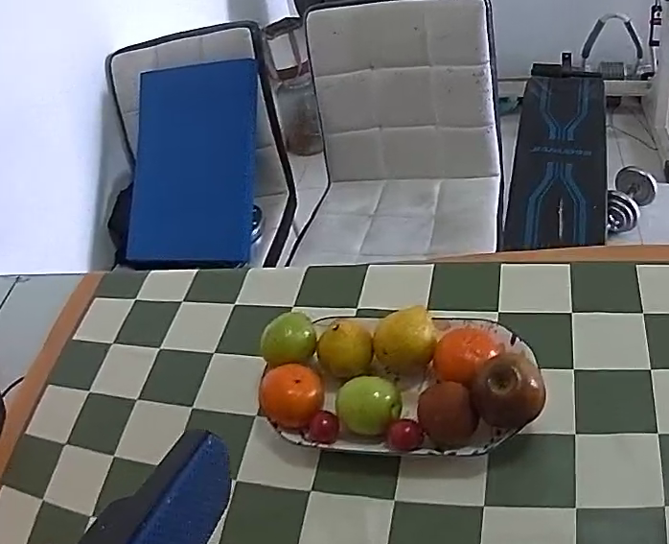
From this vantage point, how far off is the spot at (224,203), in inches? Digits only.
47.8
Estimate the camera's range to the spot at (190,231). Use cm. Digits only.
122.9
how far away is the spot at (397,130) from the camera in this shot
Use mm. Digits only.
1262
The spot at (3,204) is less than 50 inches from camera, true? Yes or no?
Yes.
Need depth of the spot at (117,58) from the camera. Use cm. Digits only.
128.1
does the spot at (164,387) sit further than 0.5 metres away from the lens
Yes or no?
Yes.
